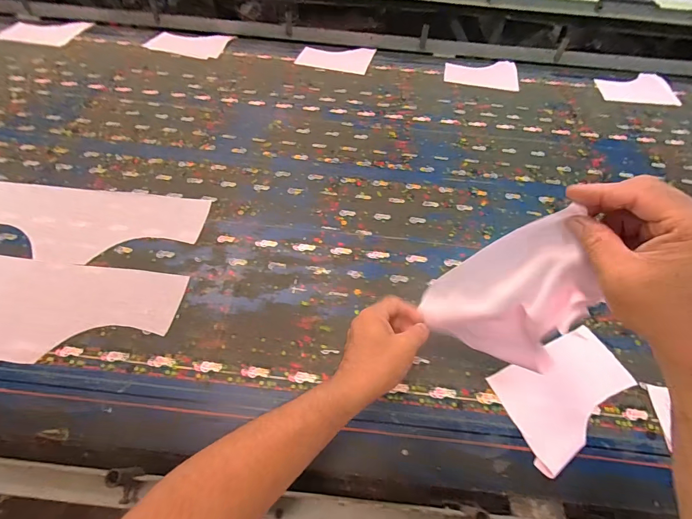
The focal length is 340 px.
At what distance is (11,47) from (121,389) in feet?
4.39

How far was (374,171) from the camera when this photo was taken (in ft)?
2.74

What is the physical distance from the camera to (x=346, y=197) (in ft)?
2.57

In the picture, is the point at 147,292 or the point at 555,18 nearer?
the point at 147,292

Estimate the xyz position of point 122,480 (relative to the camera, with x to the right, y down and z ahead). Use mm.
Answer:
(-288, 284, 441)

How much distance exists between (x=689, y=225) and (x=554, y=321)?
135mm

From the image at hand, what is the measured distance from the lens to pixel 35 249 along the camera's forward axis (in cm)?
67.7

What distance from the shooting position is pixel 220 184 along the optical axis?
2.603 ft

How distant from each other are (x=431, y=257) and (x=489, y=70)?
0.82 meters

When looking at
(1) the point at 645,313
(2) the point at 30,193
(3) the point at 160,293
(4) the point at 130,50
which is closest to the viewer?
(1) the point at 645,313

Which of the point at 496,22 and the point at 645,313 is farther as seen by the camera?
the point at 496,22

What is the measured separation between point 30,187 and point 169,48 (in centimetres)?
70.5

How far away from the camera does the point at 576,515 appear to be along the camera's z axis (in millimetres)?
552

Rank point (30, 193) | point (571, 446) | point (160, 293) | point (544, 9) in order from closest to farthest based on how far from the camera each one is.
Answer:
point (571, 446)
point (160, 293)
point (30, 193)
point (544, 9)

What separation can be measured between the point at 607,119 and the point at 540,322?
3.243 feet

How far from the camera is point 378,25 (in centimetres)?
165.8

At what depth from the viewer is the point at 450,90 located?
1.06m

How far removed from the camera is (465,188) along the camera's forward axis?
0.81 m

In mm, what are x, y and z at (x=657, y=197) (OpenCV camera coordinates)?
(217, -44, 239)

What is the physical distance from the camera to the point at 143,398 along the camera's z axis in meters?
0.54

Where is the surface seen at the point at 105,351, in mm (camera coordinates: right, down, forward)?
(-400, 153, 571)

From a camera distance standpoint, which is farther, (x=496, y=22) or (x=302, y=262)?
(x=496, y=22)

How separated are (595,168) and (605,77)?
500mm
